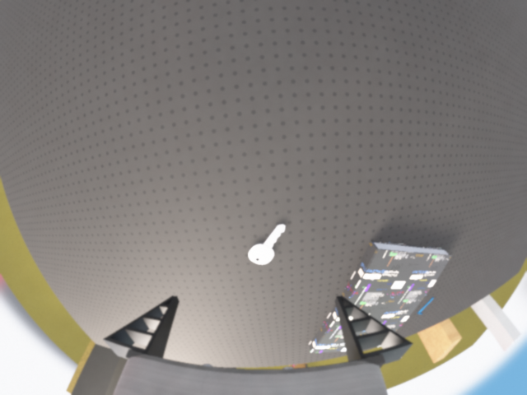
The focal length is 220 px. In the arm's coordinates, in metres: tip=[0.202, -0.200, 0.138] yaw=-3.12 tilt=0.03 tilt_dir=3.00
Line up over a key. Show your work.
Key: at (265, 247)
Where the gripper would land: (256, 240)
Gap right in the picture ~ 0.008 m
Gap up in the picture ~ -0.005 m
Picture right, in the arm's axes = (cos(yaw), sin(yaw)) = (cos(-3.12), sin(-3.12)) = (-1.000, -0.022)
Picture up, in the arm's axes = (-sin(yaw), cos(yaw)) = (0.022, -1.000)
Move = gap right * picture right + gap up * picture up = 0.008 * (-1.000, -0.022) + (-0.005) * (0.022, -1.000) = (-0.008, 0.005) m
Target = tip + move = (0.202, -0.200) + (-0.008, 0.005) = (0.194, -0.195) m
Length of the move = sqrt((-0.008)**2 + 0.005**2) = 0.009 m
Already lined up (within 0.02 m)? 0.009 < 0.02, so yes
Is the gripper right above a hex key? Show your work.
Hex key: at (424, 306)
Where the gripper would land: (256, 240)
Gap right in the picture ~ 0.275 m
Gap up in the picture ~ -0.164 m
Picture right, in the arm's axes = (cos(yaw), sin(yaw)) = (cos(-3.12), sin(-3.12)) = (-1.000, -0.022)
Picture up, in the arm's axes = (-sin(yaw), cos(yaw)) = (0.022, -1.000)
Move = gap right * picture right + gap up * picture up = 0.275 * (-1.000, -0.022) + (-0.164) * (0.022, -1.000) = (-0.279, 0.158) m
Target = tip + move = (0.202, -0.200) + (-0.279, 0.158) = (-0.077, -0.042) m
Length of the move = sqrt((-0.279)**2 + 0.158**2) = 0.321 m
Lined up (within 0.02 m)? 0.321 >= 0.02, so no
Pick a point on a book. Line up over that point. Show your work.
Book: at (384, 288)
Where the gripper would land: (256, 240)
Gap right in the picture ~ 0.148 m
Gap up in the picture ~ -0.070 m
Picture right, in the arm's axes = (cos(yaw), sin(yaw)) = (cos(-3.12), sin(-3.12)) = (-1.000, -0.022)
Picture up, in the arm's axes = (-sin(yaw), cos(yaw)) = (0.022, -1.000)
Move = gap right * picture right + gap up * picture up = 0.148 * (-1.000, -0.022) + (-0.070) * (0.022, -1.000) = (-0.150, 0.067) m
Target = tip + move = (0.202, -0.200) + (-0.150, 0.067) = (0.052, -0.133) m
Length of the move = sqrt((-0.150)**2 + 0.067**2) = 0.164 m
Already lined up (within 0.02 m)? 0.164 >= 0.02, so no
